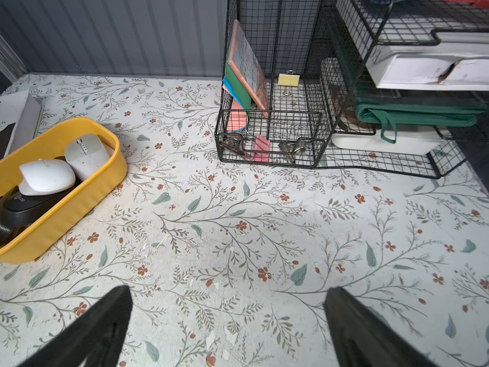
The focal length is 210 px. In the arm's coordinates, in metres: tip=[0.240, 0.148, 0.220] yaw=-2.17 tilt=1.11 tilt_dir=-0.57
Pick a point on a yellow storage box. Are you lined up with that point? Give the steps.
Yellow storage box: pixel (26, 246)
Going straight down, the gripper lands at: (241, 328)
Error right in the image ~ -0.303 m
Error up in the image ~ 0.086 m
Image right, in the arm's axes = (cos(yaw), sin(yaw)) = (cos(-2.17), sin(-2.17)) = (-0.564, -0.826)
Image up, in the arm's axes = (-sin(yaw), cos(yaw)) = (0.826, -0.564)
Move = error right * image right + error up * image up = -0.303 * (-0.564, -0.826) + 0.086 * (0.826, -0.564) = (0.242, 0.202) m
Target = tip + move = (0.240, 0.148) + (0.242, 0.202) = (0.482, 0.350) m
Length of the move = sqrt(0.242**2 + 0.202**2) = 0.315 m
Lined up (within 0.02 m)? 0.315 >= 0.02, so no
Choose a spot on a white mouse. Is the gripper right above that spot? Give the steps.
White mouse: pixel (48, 175)
Going straight down, the gripper lands at: (241, 328)
Error right in the image ~ -0.285 m
Error up in the image ~ 0.173 m
Image right, in the arm's axes = (cos(yaw), sin(yaw)) = (cos(-2.17), sin(-2.17)) = (-0.564, -0.826)
Image up, in the arm's axes = (-sin(yaw), cos(yaw)) = (0.826, -0.564)
Move = error right * image right + error up * image up = -0.285 * (-0.564, -0.826) + 0.173 * (0.826, -0.564) = (0.304, 0.138) m
Target = tip + move = (0.240, 0.148) + (0.304, 0.138) = (0.544, 0.286) m
Length of the move = sqrt(0.304**2 + 0.138**2) = 0.334 m
Lined up (within 0.02 m)? 0.334 >= 0.02, so no
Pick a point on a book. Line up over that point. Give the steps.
Book: pixel (242, 60)
Going straight down, the gripper lands at: (241, 328)
Error right in the image ~ 0.014 m
Error up in the image ~ 0.427 m
Image right, in the arm's axes = (cos(yaw), sin(yaw)) = (cos(-2.17), sin(-2.17)) = (-0.564, -0.826)
Image up, in the arm's axes = (-sin(yaw), cos(yaw)) = (0.826, -0.564)
Move = error right * image right + error up * image up = 0.014 * (-0.564, -0.826) + 0.427 * (0.826, -0.564) = (0.345, -0.252) m
Target = tip + move = (0.240, 0.148) + (0.345, -0.252) = (0.585, -0.104) m
Length of the move = sqrt(0.345**2 + (-0.252)**2) = 0.427 m
Lined up to begin with (within 0.02 m)? 0.427 >= 0.02, so no
